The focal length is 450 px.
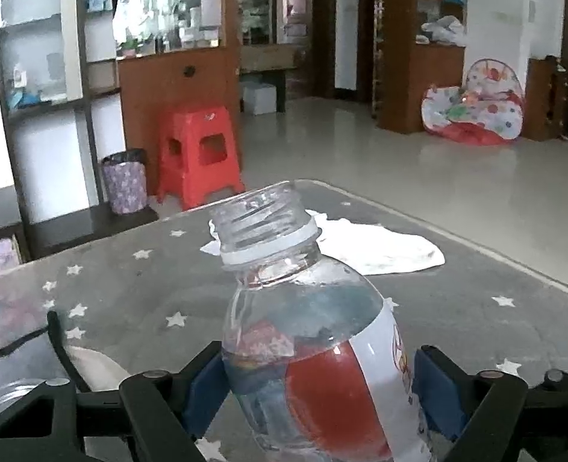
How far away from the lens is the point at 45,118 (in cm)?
188.7

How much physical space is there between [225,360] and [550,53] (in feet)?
15.327

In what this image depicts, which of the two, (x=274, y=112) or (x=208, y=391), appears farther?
(x=274, y=112)

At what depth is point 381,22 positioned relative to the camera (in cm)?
367.9

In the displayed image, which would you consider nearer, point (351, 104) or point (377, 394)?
point (377, 394)

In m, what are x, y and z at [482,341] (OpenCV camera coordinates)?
(0.175, 0.098, 0.364)

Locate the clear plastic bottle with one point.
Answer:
(320, 350)

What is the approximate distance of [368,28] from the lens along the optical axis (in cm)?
439.6

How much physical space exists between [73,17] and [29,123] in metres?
0.537

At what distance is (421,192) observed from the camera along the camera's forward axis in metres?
2.589

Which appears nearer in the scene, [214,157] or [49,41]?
[49,41]

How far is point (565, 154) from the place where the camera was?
340.6cm

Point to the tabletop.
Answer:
(537,326)

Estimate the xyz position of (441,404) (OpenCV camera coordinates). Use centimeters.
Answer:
(4.2, 4.7, 11.0)

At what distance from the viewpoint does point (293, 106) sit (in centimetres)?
469.9

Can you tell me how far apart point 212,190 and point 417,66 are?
226.6cm

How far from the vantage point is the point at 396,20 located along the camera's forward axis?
351.5 centimetres

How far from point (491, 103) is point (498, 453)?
4.154 m

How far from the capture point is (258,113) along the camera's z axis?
4.373m
